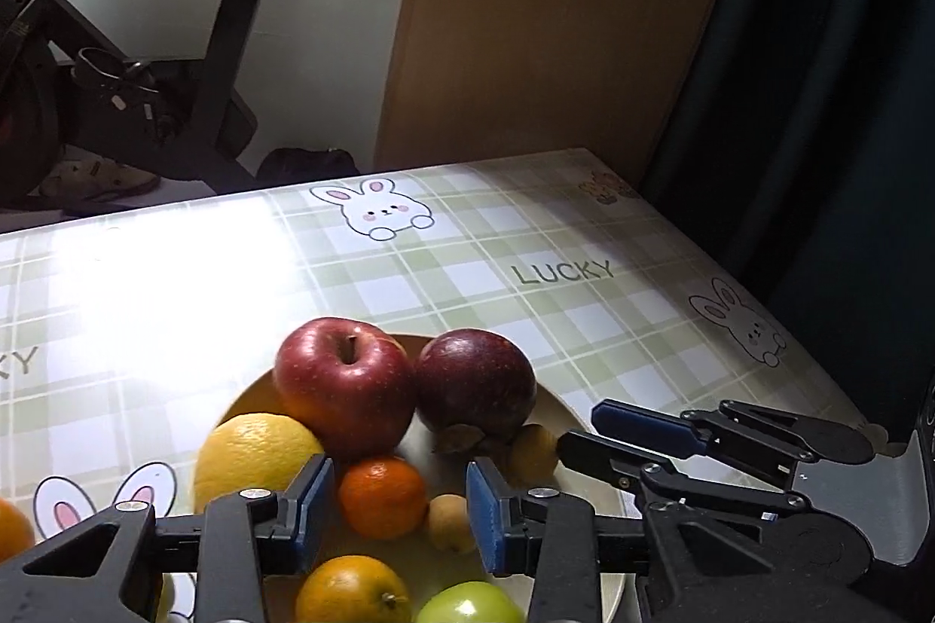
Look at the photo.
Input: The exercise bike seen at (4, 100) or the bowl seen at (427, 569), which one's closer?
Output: Should be the bowl.
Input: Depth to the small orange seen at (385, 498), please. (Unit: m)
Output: I'd say 0.216 metres.
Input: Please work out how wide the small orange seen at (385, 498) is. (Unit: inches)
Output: Approximately 1.4 inches.
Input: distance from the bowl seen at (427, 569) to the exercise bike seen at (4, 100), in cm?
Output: Somewhere around 109.8 centimetres.
